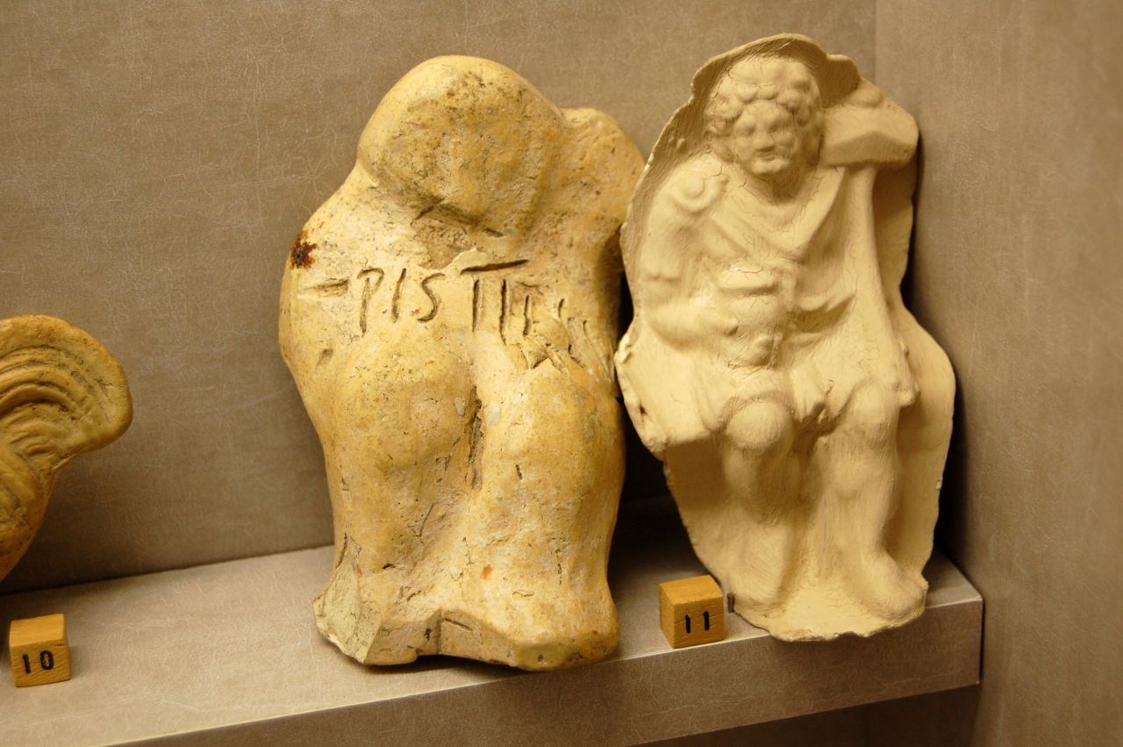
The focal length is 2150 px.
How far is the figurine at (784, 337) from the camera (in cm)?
63.7
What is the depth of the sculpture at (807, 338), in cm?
63.7
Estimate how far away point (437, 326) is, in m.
0.578
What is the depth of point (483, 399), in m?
0.578
